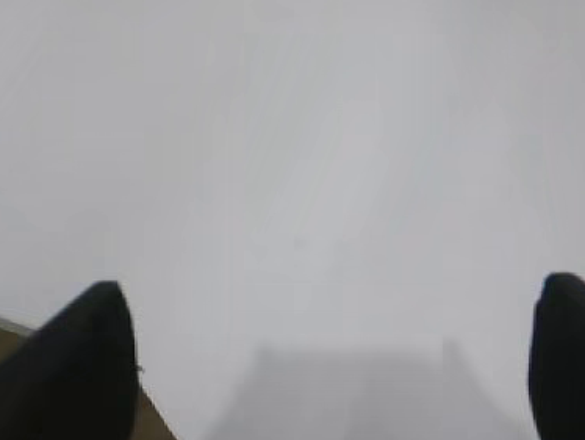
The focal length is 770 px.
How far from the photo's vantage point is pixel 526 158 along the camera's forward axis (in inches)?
12.70

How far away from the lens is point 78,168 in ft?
1.10

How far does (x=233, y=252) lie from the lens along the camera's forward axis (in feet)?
1.02

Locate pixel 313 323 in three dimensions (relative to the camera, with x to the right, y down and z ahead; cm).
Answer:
(0.8, 3.9, 29.5)

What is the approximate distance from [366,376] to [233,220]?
84 mm

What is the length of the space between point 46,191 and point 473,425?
19.6 centimetres

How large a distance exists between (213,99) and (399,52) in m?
0.09

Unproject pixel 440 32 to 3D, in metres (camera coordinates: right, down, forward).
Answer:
(0.071, -0.090, 0.359)

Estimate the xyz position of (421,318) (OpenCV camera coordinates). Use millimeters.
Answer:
(49, 38, 292)

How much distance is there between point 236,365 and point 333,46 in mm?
158

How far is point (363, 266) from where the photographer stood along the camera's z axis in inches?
11.98

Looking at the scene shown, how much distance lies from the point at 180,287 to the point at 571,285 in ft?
0.70

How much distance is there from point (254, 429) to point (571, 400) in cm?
18.9

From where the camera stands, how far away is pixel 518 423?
27.2cm

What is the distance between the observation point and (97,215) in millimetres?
324

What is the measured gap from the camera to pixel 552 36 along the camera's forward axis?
35.4 cm

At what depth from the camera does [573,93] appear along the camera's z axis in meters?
0.34

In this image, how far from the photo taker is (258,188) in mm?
325
